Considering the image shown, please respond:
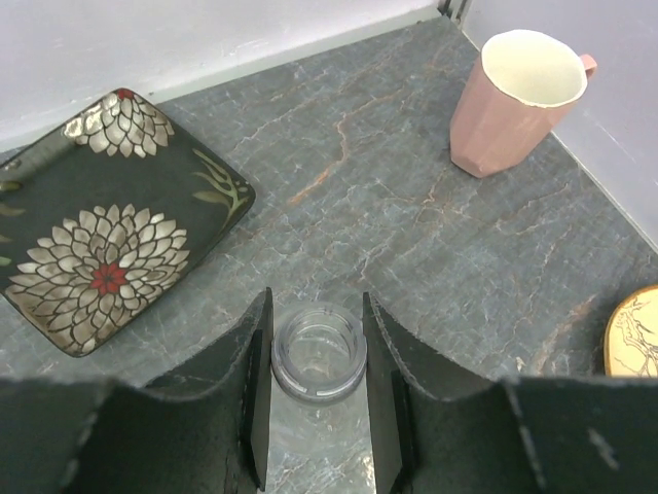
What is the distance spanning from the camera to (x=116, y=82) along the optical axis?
0.41m

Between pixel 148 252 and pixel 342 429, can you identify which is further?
pixel 148 252

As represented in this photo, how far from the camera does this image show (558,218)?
1.268 feet

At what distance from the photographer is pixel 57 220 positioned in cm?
34.3

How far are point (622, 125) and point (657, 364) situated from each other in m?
0.24

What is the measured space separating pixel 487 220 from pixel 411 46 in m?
0.24

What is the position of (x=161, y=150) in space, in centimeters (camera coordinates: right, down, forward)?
(-15.5, -9.1, 37.5)

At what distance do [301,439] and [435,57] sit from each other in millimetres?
430

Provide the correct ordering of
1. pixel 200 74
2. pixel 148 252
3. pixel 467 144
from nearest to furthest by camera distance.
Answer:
pixel 148 252
pixel 467 144
pixel 200 74

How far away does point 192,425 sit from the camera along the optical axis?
0.164 feet

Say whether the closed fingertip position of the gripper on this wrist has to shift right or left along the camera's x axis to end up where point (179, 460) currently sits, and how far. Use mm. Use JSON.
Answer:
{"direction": "left", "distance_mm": 18}

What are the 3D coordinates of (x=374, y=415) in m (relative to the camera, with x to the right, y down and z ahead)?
(0.013, 0.047, 0.113)

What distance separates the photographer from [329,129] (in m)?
0.41

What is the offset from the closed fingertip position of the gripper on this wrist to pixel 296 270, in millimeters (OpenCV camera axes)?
(-24, -1, 200)

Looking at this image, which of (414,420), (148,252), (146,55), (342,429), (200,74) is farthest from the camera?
(200,74)

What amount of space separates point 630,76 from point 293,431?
445 mm

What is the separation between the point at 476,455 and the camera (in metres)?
0.05

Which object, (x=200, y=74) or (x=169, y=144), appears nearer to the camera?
(x=169, y=144)

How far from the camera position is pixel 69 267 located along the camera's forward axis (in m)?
0.33

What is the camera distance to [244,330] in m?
0.11

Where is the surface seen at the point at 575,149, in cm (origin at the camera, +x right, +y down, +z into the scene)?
(27.3, -10.8, 43.8)

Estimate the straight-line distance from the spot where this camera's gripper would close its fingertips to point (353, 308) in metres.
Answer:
0.19

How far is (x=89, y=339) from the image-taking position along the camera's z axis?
291 mm

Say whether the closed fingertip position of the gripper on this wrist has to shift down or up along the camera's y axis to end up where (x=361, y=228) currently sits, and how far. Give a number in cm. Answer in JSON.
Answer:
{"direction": "up", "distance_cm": 3.8}

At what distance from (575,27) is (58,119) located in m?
0.54

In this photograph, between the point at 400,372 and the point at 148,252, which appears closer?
the point at 400,372

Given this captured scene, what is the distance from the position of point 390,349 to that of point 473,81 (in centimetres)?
29.9
